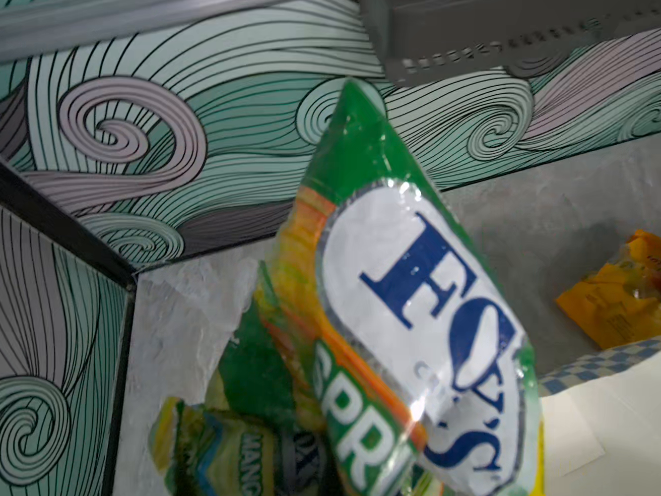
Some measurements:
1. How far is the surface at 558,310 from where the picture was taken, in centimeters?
About 50.0 cm.
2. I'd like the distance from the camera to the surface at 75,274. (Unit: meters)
About 0.577 m.
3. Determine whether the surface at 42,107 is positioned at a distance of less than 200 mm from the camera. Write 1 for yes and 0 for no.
0
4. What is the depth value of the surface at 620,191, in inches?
About 22.8 in.
